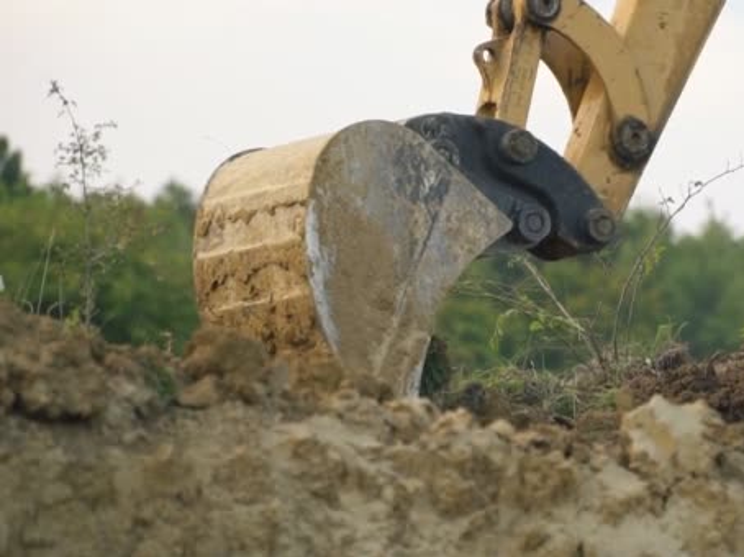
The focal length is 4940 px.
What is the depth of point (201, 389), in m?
10.25
